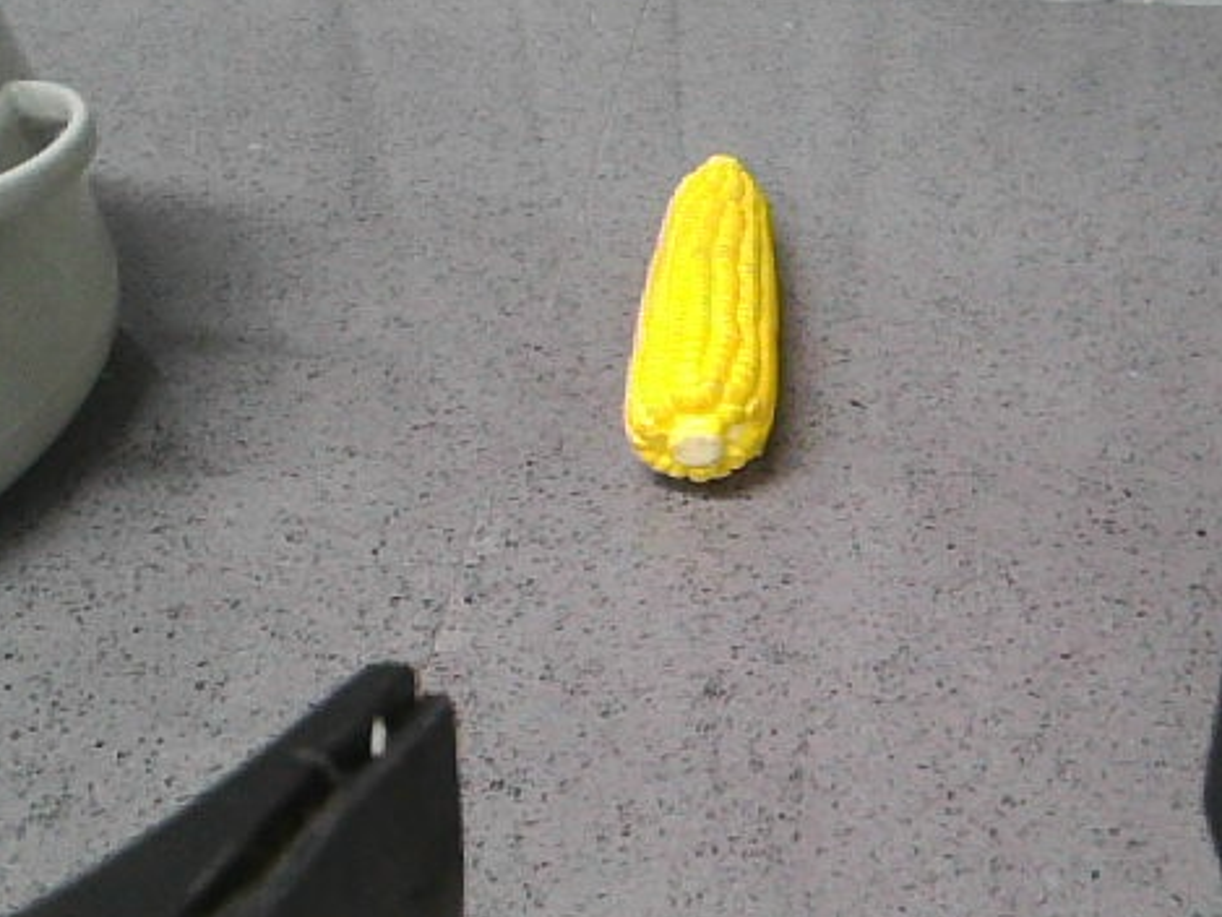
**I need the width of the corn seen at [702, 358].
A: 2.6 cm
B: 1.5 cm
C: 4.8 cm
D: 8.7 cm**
C

